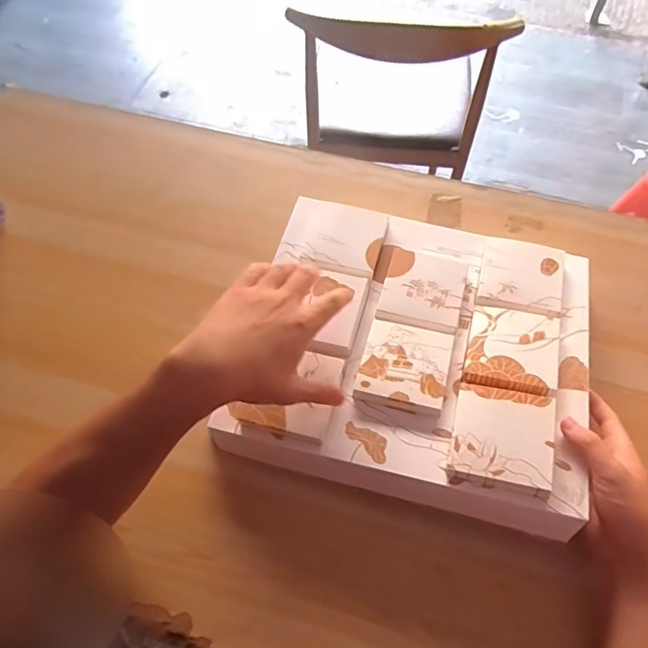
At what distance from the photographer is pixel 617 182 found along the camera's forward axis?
5.656 feet

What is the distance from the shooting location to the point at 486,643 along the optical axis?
431mm

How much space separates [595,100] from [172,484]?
6.756 feet

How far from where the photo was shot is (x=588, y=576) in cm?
43.4

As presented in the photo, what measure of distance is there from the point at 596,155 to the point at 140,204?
1.718 meters

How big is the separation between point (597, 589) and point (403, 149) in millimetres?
1042

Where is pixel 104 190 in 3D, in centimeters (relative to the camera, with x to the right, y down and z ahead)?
(-27.7, -16.9, 63.9)

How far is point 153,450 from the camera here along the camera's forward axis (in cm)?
41.6

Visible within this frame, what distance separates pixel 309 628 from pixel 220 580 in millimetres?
91

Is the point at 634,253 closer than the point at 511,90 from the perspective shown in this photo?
Yes

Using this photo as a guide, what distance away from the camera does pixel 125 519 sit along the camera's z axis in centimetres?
45.8

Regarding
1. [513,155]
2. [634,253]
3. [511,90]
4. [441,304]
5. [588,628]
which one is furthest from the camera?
[511,90]

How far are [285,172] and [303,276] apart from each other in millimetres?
286

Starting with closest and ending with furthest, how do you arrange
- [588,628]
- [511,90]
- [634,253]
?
[588,628]
[634,253]
[511,90]

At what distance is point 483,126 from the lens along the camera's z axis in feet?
5.956

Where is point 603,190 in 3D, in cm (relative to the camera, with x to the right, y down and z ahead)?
(95.7, -45.7, 171.2)

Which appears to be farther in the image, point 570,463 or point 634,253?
point 634,253

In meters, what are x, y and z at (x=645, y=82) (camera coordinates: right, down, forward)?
(1.286, -0.965, 2.002)

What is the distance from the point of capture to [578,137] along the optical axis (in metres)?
1.818

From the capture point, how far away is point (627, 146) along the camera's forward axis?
180.0 cm

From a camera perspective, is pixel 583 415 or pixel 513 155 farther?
pixel 513 155

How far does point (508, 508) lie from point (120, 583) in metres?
0.347

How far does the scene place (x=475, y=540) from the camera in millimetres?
464
